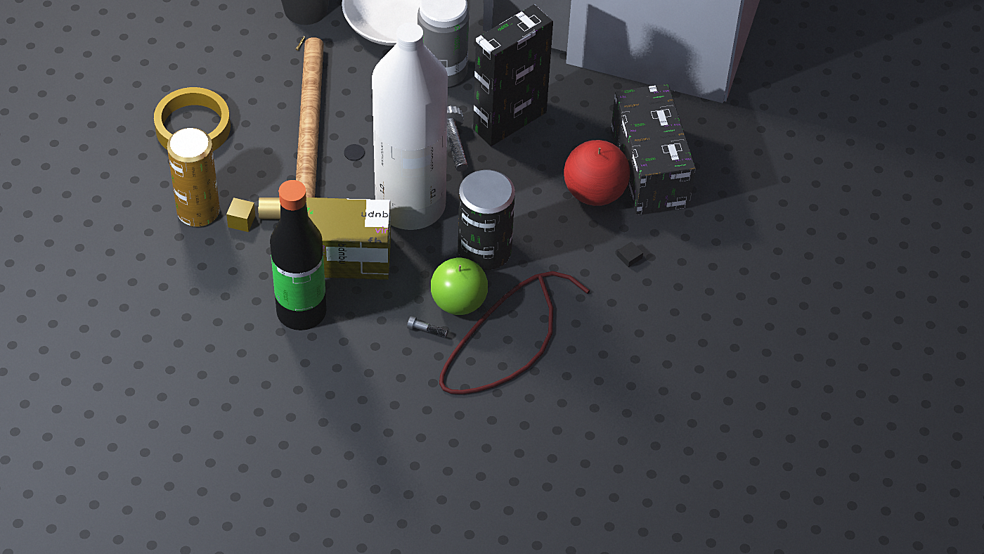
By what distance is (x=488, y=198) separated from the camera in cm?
253.3

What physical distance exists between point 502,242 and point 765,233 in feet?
1.109

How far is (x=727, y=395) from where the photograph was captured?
2.525 metres

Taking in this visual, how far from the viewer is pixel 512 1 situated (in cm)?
278.0

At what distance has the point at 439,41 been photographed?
271.3cm

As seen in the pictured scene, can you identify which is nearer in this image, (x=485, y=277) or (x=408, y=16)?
(x=485, y=277)

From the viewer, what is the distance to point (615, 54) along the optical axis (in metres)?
2.780

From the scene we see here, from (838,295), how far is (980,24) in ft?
1.668

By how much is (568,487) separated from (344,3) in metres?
0.765

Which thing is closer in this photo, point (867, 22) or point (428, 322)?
point (428, 322)

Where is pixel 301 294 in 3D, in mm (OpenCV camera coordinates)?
(-221, 21, 2504)

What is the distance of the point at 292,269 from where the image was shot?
246.4cm

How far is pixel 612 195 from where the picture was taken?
2.645 metres

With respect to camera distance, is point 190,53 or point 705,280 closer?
point 705,280

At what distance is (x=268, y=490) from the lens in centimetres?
243.3

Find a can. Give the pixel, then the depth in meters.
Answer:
(486, 218), 2.533 meters

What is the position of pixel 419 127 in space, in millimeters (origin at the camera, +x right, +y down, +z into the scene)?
(-85, -174, 2499)

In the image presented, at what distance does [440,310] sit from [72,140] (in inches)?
21.04
